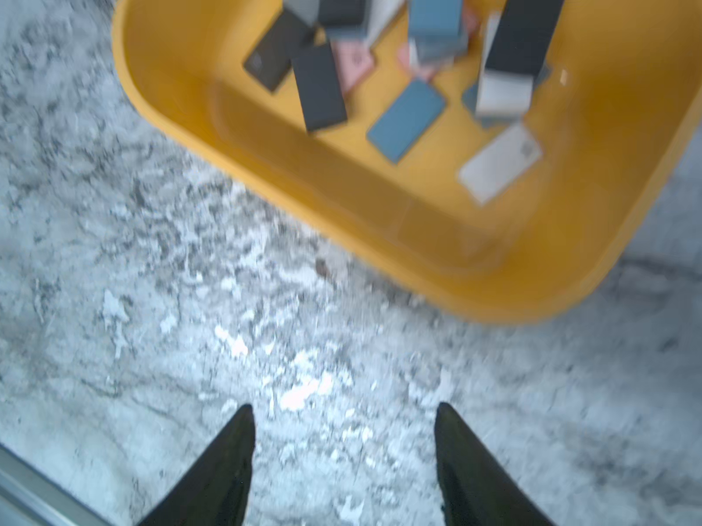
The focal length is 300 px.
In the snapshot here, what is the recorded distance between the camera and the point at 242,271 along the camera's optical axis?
19.9 centimetres

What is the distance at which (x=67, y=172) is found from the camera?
20.9 centimetres

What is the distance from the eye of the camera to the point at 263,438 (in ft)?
0.649

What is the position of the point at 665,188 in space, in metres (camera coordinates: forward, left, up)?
(0.179, -0.188, 0.042)

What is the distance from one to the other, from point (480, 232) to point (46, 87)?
324 millimetres

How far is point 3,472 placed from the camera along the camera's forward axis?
0.698 feet

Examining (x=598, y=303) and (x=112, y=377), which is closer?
(x=598, y=303)

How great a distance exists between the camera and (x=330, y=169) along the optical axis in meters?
0.191

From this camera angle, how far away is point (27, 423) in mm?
211

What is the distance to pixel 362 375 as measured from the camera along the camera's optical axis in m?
0.193

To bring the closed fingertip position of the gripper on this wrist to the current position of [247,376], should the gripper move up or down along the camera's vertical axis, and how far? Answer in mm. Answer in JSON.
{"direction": "down", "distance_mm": 23}

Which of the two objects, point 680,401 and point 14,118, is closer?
point 680,401

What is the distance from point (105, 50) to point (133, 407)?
0.240m

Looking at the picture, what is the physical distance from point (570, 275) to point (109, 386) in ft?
0.934

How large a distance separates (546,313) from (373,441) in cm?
13.0

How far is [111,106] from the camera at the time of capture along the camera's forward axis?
0.677 ft

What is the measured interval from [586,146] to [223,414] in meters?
0.272

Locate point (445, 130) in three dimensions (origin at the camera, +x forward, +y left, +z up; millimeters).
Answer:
(184, -59, 78)

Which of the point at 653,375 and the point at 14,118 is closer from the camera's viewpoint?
the point at 653,375

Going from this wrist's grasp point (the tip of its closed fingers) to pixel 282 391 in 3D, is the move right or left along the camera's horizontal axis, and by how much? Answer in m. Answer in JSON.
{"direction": "left", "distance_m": 0.044}

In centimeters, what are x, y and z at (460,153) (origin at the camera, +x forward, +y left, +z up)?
(18.4, -6.8, 6.4)

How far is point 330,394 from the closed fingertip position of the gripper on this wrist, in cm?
10.4

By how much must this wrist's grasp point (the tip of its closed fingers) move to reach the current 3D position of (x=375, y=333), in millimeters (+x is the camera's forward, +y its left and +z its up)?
(95, -17, 6)

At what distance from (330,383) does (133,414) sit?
0.462 ft

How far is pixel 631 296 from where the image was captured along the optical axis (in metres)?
0.180
